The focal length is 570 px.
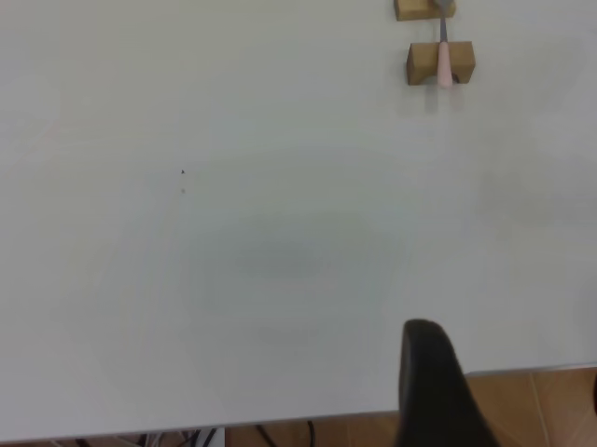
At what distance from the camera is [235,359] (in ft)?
1.533

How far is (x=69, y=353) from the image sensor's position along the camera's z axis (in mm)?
472

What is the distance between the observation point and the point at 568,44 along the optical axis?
59.9cm

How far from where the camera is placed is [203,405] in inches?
17.82

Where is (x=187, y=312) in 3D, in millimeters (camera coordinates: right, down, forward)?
(-100, 70, 485)

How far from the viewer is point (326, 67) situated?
23.31 inches

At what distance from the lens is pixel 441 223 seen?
0.515 metres

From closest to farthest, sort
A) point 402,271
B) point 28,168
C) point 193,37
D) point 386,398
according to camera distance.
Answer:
point 386,398 → point 402,271 → point 28,168 → point 193,37

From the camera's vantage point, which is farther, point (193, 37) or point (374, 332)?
point (193, 37)

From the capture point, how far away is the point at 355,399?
452mm

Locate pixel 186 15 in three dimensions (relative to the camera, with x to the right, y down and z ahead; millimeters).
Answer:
(-129, -234, 625)

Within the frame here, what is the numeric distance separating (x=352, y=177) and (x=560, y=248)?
193 millimetres

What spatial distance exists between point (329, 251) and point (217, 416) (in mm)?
166

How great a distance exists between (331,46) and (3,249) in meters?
0.375

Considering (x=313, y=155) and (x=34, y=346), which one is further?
(x=313, y=155)

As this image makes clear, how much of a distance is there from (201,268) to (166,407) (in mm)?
118

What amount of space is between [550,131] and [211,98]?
33.4 cm

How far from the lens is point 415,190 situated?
53.0 centimetres

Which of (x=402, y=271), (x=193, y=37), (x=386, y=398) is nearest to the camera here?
(x=386, y=398)

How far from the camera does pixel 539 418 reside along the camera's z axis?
1427 millimetres

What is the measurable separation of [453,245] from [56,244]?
0.352 meters

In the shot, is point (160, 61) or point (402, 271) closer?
point (402, 271)

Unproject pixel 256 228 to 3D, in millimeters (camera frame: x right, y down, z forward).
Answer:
(-44, -1, 516)
